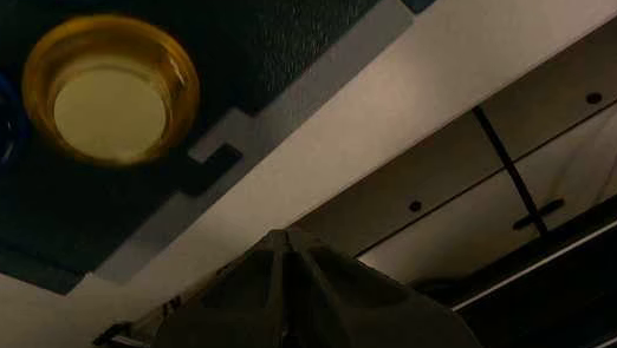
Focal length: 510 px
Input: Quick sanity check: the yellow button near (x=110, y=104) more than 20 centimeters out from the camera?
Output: No.
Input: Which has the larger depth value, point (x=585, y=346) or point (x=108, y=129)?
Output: Point (x=585, y=346).
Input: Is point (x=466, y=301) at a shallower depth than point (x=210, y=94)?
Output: No.
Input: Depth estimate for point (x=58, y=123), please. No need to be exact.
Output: 9 centimeters.
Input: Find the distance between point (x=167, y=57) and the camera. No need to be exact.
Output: 9 centimeters.
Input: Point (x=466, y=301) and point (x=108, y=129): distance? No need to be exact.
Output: 28 centimeters.
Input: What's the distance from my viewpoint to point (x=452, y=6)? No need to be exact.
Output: 20 centimeters.
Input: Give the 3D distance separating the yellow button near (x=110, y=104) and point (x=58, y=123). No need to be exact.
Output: 1 centimeter.
